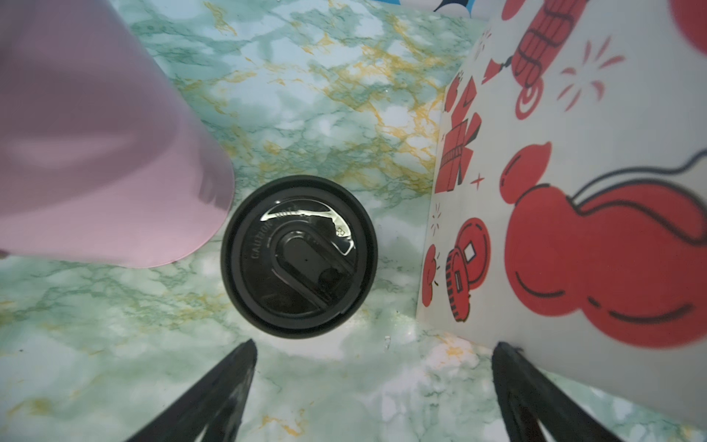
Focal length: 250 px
**Question:** Check the distance from my fingertips to the pink tumbler. Give it in metres.
**Answer:** Around 0.12 meters

**Question:** Give the lateral move that would center the gripper on the black round lid. Give it in metres.
**Answer:** 0.04 meters to the left

**Question:** Approach-axis distance from fingertips to the black round lid, please. Give it in metres.
**Answer:** Around 0.06 meters

